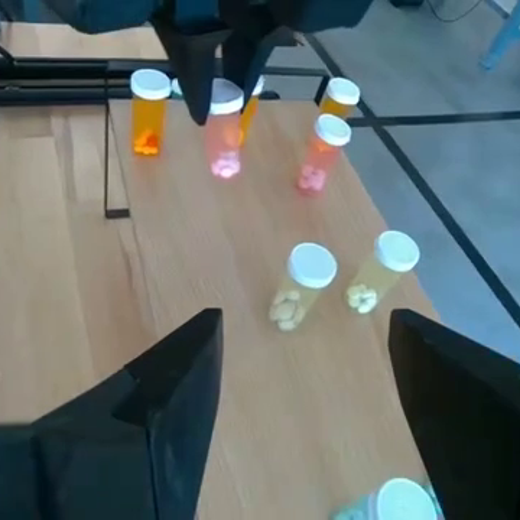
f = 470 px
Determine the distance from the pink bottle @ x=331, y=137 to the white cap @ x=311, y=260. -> Around 124 millimetres.
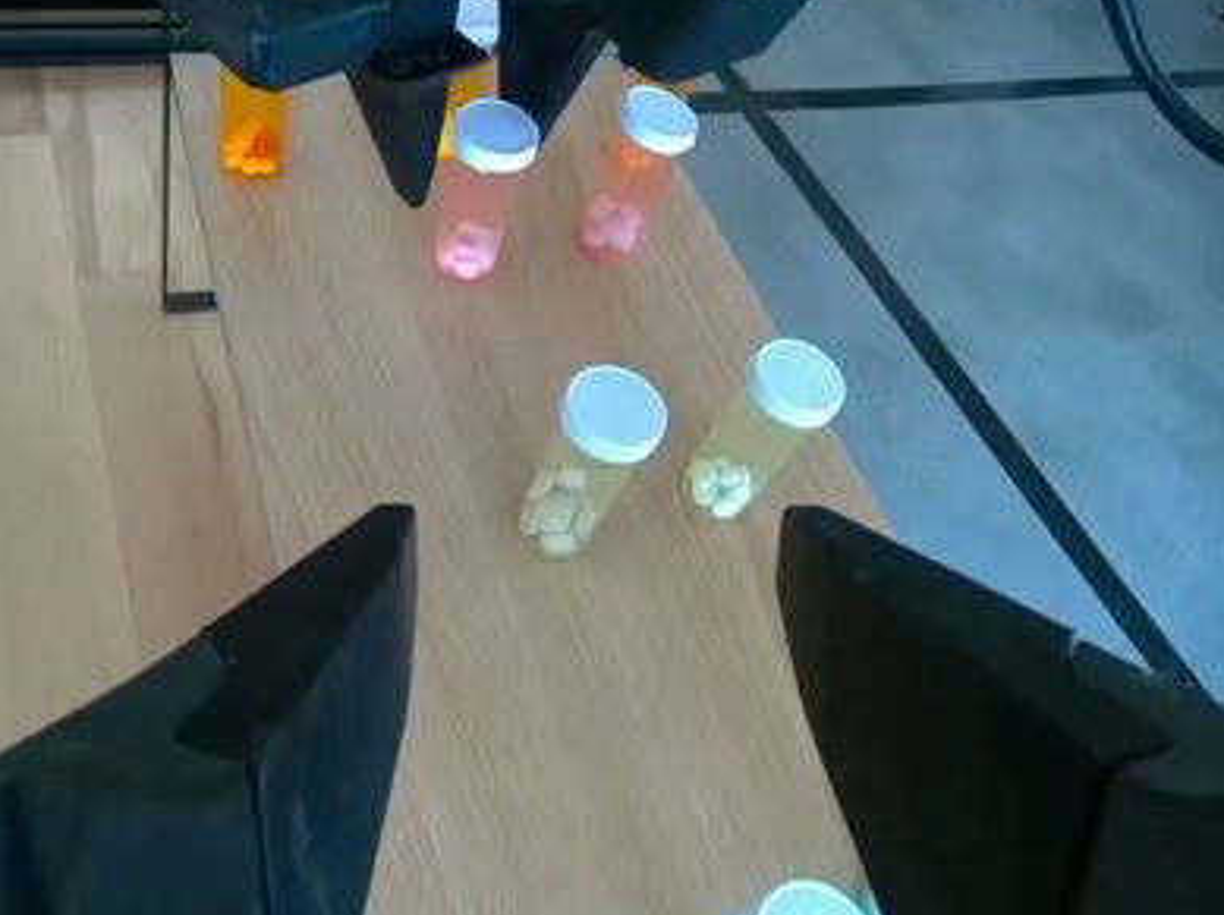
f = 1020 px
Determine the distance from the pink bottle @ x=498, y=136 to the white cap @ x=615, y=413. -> Around 105 millimetres.
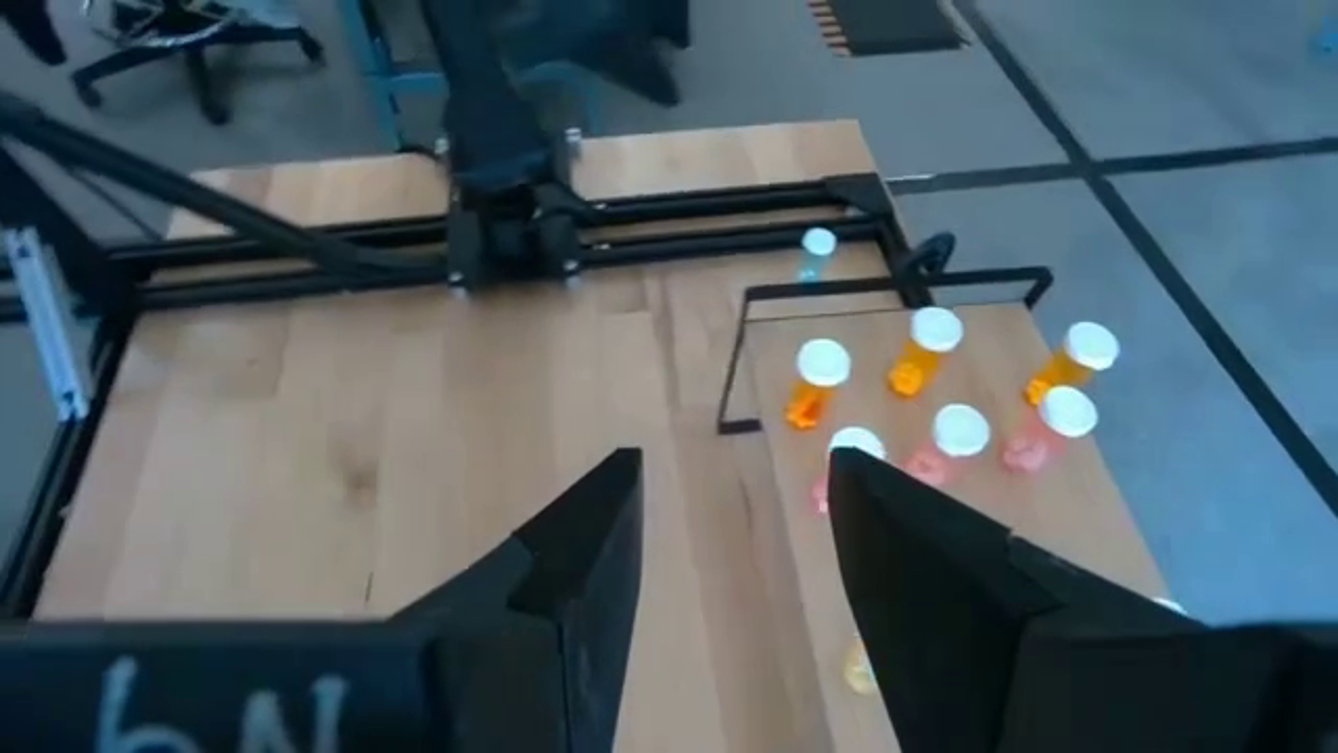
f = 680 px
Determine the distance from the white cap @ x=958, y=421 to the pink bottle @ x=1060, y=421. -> Around 55 millimetres.
